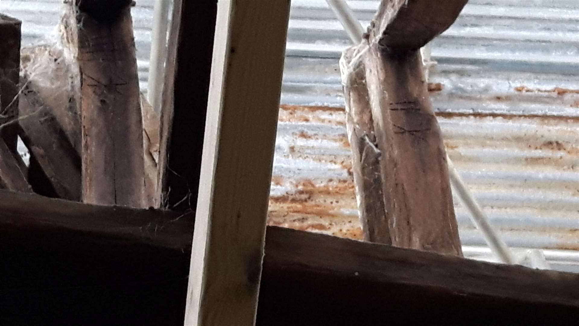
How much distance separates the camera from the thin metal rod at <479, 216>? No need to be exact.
About 10ft

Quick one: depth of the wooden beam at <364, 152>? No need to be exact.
About 7ft

